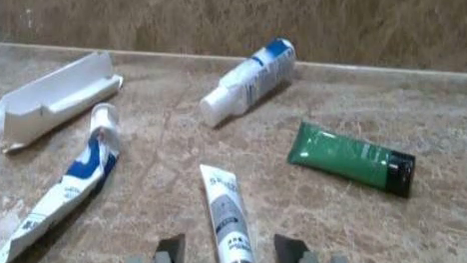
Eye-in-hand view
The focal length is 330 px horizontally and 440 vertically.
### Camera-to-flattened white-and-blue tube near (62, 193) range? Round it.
28 centimeters.

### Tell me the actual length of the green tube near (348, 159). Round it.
10 centimeters.

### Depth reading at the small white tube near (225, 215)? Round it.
23 centimeters.

